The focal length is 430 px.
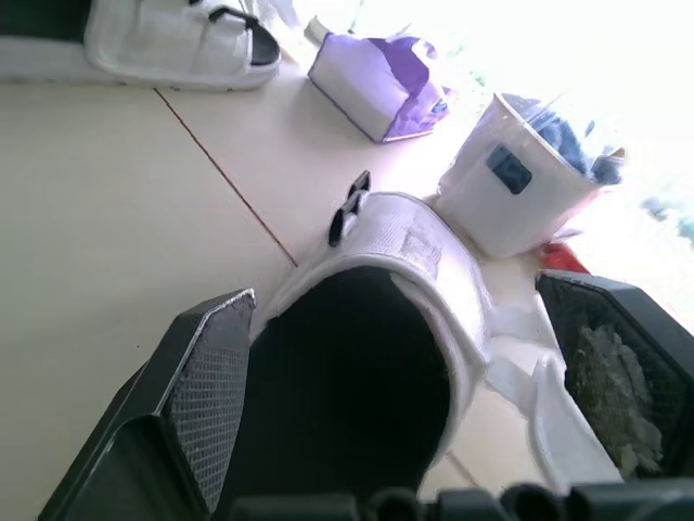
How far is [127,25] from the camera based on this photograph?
239 millimetres

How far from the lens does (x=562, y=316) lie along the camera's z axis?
0.294ft

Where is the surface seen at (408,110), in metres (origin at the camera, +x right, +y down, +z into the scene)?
(0.064, -0.162, 0.451)

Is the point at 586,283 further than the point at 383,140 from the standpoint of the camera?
No

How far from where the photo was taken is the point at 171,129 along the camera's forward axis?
0.27 meters

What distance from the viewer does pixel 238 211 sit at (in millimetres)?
261

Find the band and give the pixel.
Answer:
(380, 241)

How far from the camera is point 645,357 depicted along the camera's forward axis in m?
0.06

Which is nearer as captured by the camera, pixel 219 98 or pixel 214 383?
pixel 214 383

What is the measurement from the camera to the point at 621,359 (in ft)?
0.22

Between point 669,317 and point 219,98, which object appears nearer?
point 669,317

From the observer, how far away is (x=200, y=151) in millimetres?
273

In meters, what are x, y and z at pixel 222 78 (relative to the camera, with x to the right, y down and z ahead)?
(-0.097, -0.142, 0.325)

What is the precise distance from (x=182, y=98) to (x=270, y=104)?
8.6cm

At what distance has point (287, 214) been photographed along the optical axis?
11.68 inches

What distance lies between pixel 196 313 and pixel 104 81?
25.1 cm

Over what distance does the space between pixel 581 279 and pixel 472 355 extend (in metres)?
0.07
